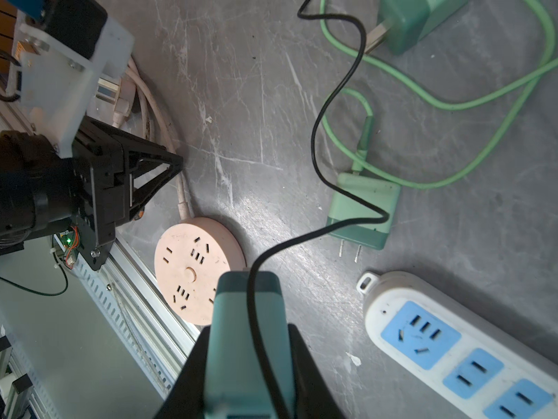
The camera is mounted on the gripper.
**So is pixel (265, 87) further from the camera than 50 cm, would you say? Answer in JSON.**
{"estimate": false}

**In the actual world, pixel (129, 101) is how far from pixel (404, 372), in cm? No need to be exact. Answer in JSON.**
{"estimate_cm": 35}

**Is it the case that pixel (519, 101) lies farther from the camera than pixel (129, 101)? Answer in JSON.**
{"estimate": false}

